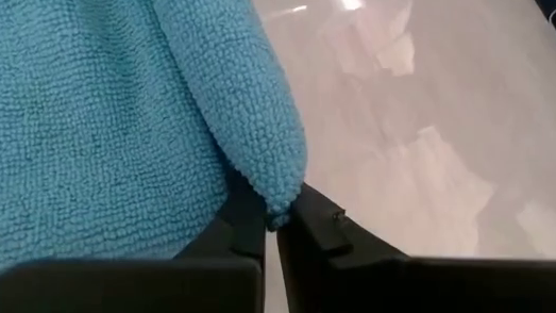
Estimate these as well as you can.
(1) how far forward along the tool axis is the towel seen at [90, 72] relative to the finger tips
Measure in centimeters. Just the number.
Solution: 2
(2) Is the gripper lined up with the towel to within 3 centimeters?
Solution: No
